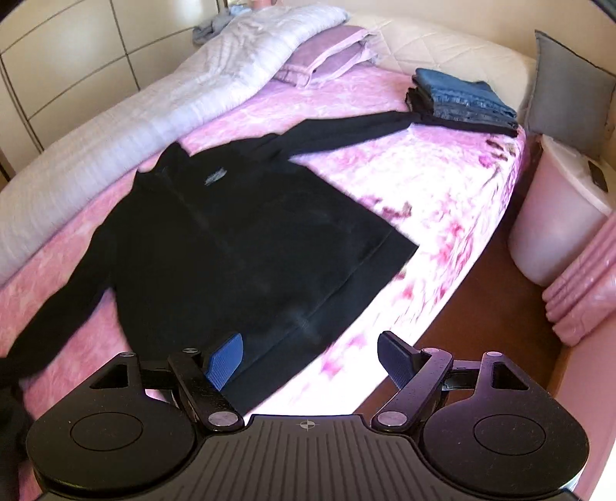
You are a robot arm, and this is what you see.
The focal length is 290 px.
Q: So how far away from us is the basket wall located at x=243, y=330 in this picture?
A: no basket wall visible
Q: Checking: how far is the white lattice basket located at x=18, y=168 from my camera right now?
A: can't see any white lattice basket
